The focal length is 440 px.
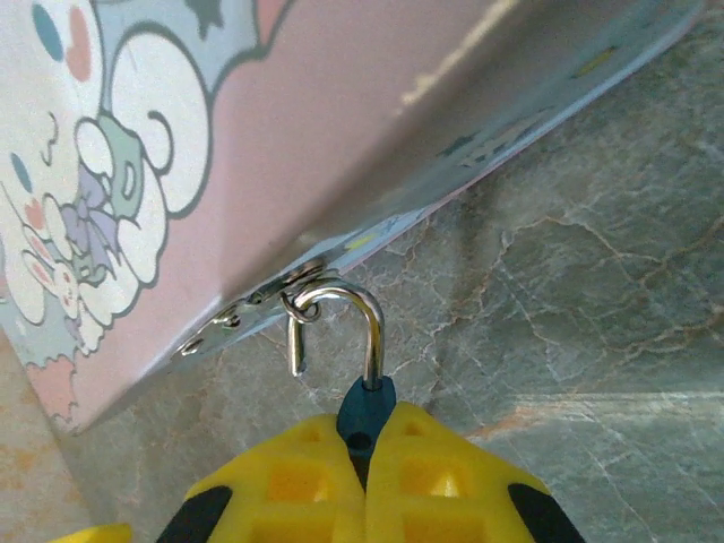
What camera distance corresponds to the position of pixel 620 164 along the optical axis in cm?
8.9

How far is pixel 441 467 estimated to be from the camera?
71 millimetres

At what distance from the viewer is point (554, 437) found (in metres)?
0.116

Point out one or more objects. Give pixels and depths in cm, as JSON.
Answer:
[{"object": "shackle", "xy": [352, 296], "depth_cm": 9.0}]

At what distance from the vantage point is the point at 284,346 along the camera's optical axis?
17.6 centimetres

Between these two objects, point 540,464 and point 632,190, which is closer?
point 632,190

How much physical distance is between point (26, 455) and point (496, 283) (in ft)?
2.222

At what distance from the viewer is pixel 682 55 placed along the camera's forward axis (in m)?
0.078

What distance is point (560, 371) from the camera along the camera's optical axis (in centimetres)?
10.9

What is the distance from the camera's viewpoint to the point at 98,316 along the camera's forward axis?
0.286 ft

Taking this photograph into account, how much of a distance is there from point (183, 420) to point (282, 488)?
0.714 ft

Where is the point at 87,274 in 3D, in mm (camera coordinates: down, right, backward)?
(1, -54, -84)

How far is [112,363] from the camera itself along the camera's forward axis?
9.1cm

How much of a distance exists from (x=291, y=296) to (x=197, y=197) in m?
0.035

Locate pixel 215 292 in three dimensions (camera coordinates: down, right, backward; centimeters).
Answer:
(0.4, -2.2, -6.5)

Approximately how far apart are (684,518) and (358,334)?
97mm

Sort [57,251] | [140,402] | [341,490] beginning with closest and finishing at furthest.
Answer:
[341,490]
[57,251]
[140,402]

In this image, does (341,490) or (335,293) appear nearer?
(341,490)
